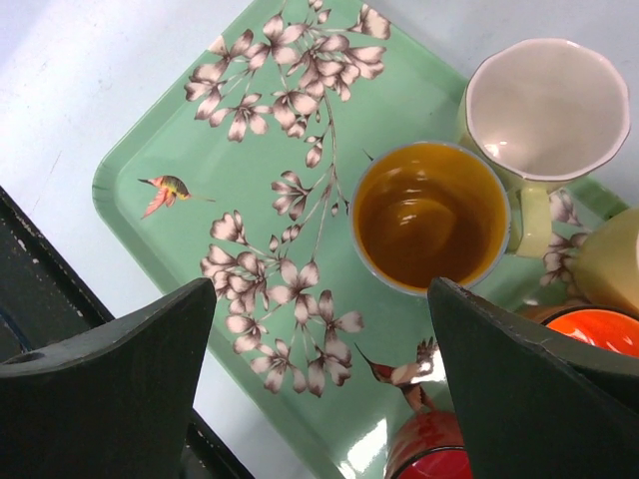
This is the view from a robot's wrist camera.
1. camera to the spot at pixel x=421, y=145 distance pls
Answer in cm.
21.4cm
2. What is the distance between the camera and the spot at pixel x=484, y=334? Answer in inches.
3.9in
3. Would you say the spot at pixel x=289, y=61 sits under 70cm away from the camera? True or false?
true
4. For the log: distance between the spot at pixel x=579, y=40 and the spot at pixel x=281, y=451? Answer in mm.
422mm
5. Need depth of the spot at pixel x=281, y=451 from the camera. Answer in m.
0.319m
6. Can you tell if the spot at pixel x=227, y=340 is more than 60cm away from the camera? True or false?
false
